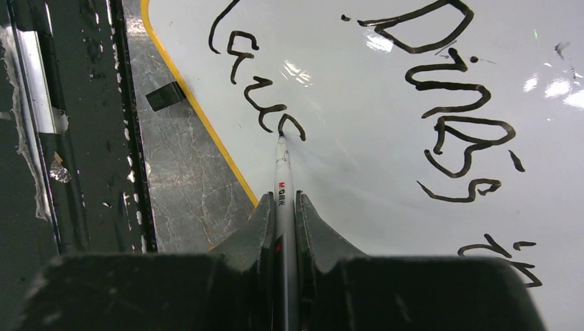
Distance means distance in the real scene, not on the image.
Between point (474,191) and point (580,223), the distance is 45 millimetres.
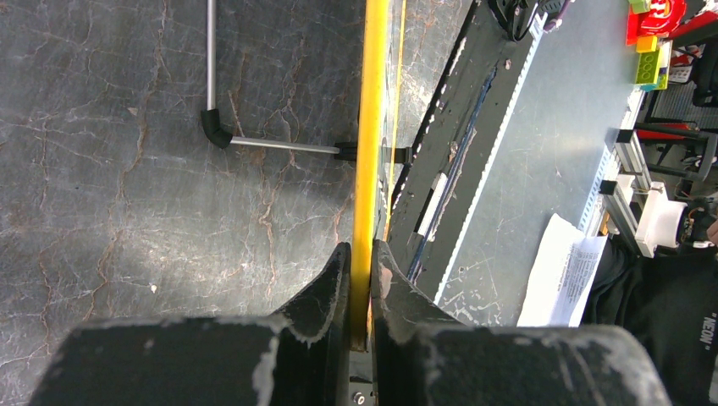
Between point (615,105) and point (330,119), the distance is 655 millimetres.
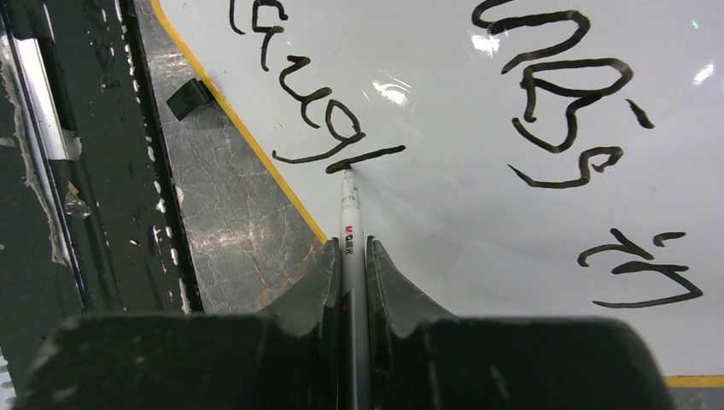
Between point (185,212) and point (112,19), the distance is 121 millimetres.
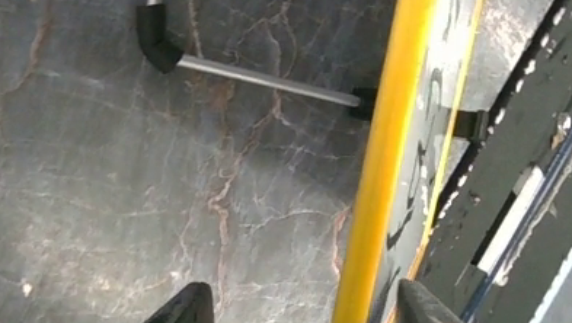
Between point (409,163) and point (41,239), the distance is 171 millimetres.
